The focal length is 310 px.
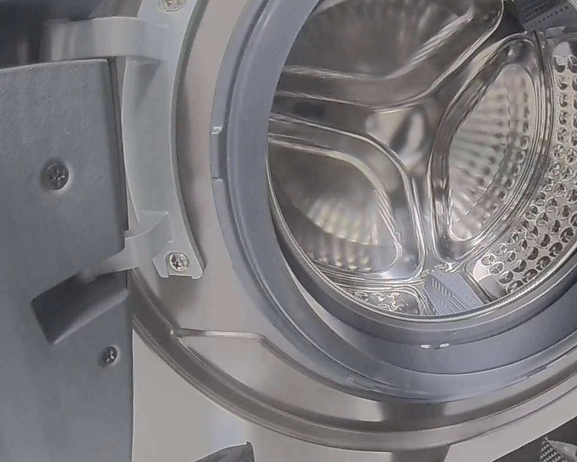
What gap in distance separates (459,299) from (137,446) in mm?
409

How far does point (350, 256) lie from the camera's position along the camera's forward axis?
46.6 cm

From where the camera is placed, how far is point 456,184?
1.378 ft

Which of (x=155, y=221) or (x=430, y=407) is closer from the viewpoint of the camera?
(x=155, y=221)

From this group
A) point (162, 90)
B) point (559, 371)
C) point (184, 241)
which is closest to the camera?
point (162, 90)

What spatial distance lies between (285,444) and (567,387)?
280mm

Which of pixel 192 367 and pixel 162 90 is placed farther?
pixel 192 367

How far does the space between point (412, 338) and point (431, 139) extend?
0.289m

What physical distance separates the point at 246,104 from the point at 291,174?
0.318m

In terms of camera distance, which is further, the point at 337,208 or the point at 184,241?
the point at 337,208

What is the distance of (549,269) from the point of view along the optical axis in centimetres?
23.5

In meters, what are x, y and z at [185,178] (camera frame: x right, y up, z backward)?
(-0.046, 0.023, -0.141)

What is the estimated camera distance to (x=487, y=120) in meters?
0.384

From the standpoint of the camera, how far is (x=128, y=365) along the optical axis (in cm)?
11.7

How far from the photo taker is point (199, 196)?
14.4cm

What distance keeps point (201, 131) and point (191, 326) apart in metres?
0.106

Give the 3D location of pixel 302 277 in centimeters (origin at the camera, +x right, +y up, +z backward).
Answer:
(0.9, -3.2, -21.6)

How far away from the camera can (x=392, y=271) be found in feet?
1.592

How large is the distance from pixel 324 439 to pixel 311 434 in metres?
0.013

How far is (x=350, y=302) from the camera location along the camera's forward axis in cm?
24.5

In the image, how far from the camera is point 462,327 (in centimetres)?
24.8

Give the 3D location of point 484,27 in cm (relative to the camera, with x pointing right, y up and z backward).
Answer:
(24.2, 30.2, -33.5)

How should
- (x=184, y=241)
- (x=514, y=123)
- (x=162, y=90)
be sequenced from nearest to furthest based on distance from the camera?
(x=162, y=90) → (x=184, y=241) → (x=514, y=123)
